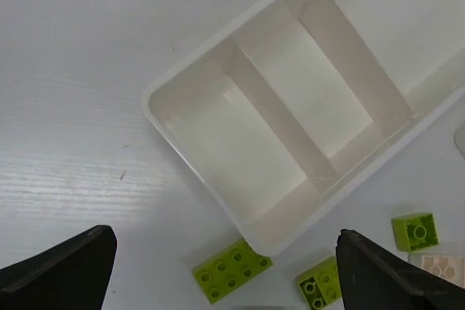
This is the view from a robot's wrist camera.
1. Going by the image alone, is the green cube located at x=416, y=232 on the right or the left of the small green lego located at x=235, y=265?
right
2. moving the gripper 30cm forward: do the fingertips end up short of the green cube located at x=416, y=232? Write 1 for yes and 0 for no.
0
